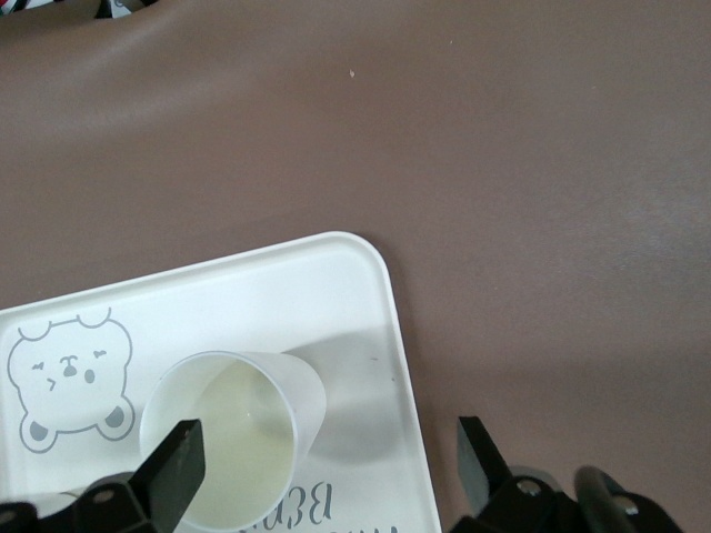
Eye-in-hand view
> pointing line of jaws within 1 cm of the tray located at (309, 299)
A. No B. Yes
A
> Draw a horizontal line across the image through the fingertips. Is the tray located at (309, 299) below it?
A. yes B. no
B
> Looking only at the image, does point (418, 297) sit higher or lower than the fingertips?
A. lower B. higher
B
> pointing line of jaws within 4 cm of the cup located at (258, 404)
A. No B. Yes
A
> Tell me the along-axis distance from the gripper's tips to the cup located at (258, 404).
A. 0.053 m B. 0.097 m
B
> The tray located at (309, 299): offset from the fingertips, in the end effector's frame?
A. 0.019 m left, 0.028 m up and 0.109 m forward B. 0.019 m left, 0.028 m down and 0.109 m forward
A
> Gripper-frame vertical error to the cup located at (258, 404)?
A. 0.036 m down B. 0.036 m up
A
